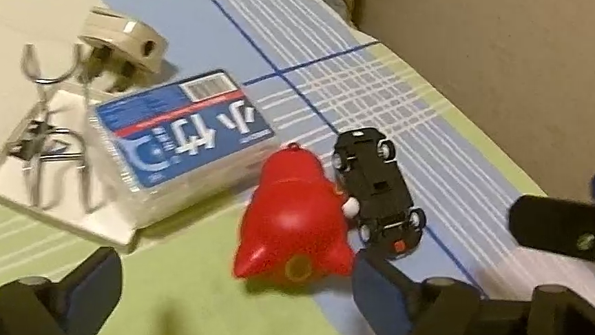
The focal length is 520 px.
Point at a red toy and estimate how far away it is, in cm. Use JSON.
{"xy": [292, 225], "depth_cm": 19.9}
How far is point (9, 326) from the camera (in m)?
0.079
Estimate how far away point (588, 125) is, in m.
0.659
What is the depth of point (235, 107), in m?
0.249
